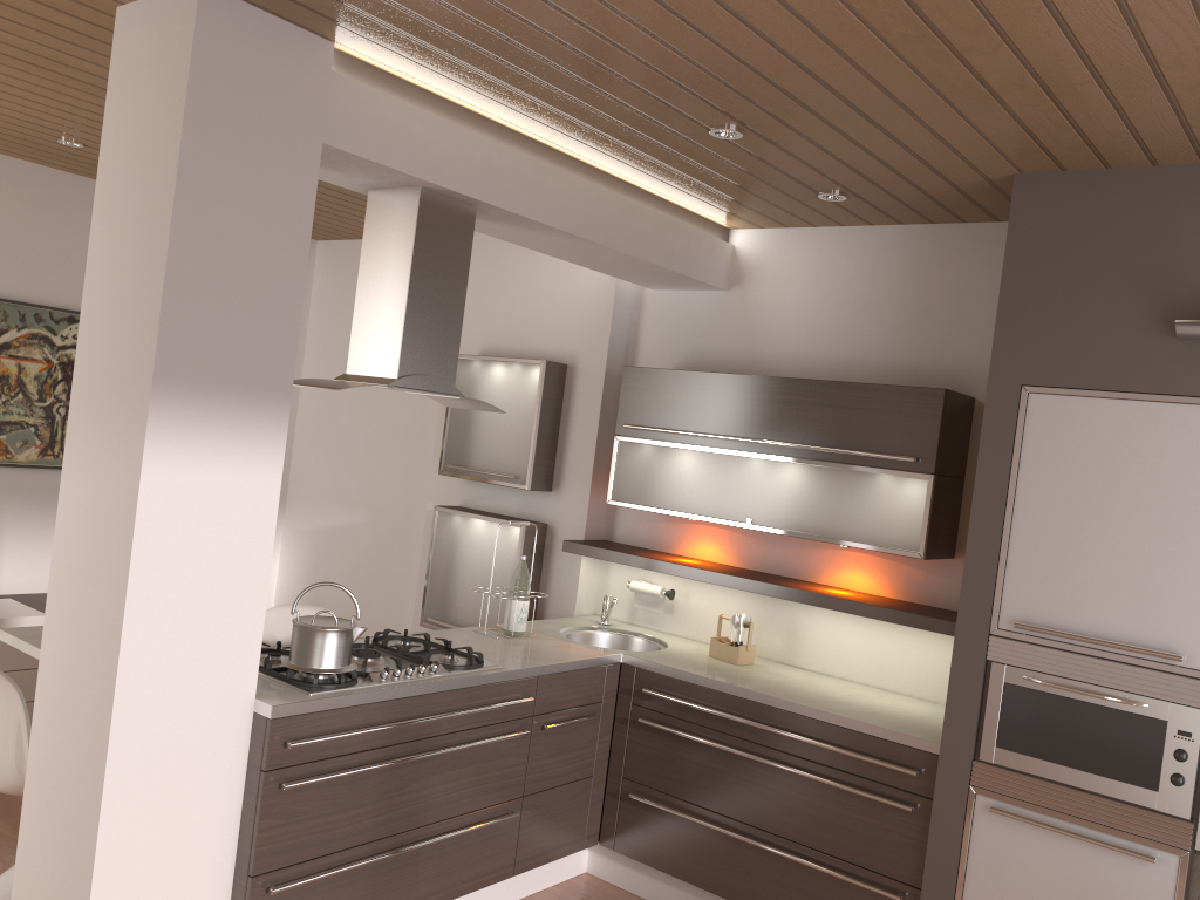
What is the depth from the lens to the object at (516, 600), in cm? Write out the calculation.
Edge pixels: (522, 555), (513, 636)
Actual span parallel to the image plane ≈ 32.1 cm
Span in pixels = √((522 − 513)² + (636 − 555)²) = 81 px
Focal length ≈ 1040 px
Depth = focal length × actual span / span in pixels = 1040 × 32.1 / 81 = 412.1 cm
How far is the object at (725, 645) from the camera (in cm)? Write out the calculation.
Edge pixels: (726, 616), (727, 662)
Actual span parallel to the image plane ≈ 18.7 cm
Span in pixels = √((727 − 726)² + (662 − 616)²) = 46 px
Depth = focal length × actual span / span in pixels = 1040 × 18.7 / 46 = 422.8 cm
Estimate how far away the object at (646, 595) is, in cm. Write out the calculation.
Edge pixels: (628, 588), (665, 598)
Actual span parallel to the image plane ≈ 16.9 cm
Span in pixels = √((665 − 628)² + (598 − 588)²) = 38 px
Depth = focal length × actual span / span in pixels = 1040 × 16.9 / 38 = 462.5 cm
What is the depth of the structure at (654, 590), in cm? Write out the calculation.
Edge pixels: (627, 583), (675, 595)
Actual span parallel to the image plane ≈ 22.0 cm
Span in pixels = √((675 − 627)² + (595 − 583)²) = 49 px
Depth = focal length × actual span / span in pixels = 1040 × 22.0 / 49 = 466.9 cm
